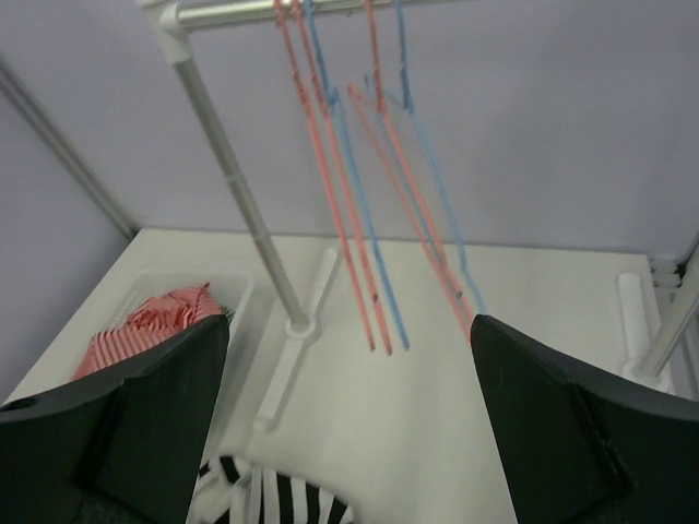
the spot at pixel <391, 30> camera depth ... 55.3 centimeters
lens-to-spot at pixel <59, 112> distance ... 82.9 centimeters
estimated depth of the spot at pixel <131, 459> ... 8.5 centimeters
farther of the spot at pixel <18, 147> and the spot at pixel <374, 88> ... the spot at pixel <18, 147>
farther target (the spot at pixel <340, 43>, the spot at pixel <199, 295>) ... the spot at pixel <199, 295>
